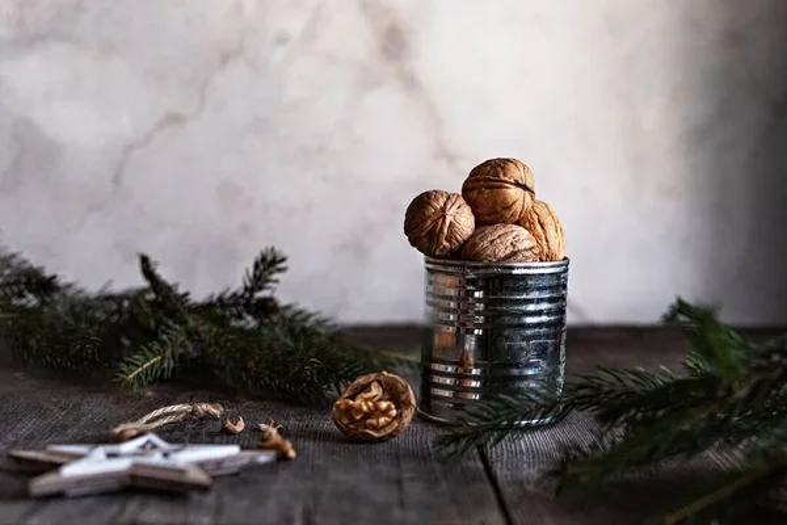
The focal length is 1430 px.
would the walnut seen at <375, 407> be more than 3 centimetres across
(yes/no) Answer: Yes.
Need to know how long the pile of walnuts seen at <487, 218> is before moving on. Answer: 7.9 centimetres.
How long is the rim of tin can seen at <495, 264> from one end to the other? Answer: 7.5 centimetres.
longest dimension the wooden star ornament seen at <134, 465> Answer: 11.1 centimetres.
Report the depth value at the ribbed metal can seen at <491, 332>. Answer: 72.3 centimetres.
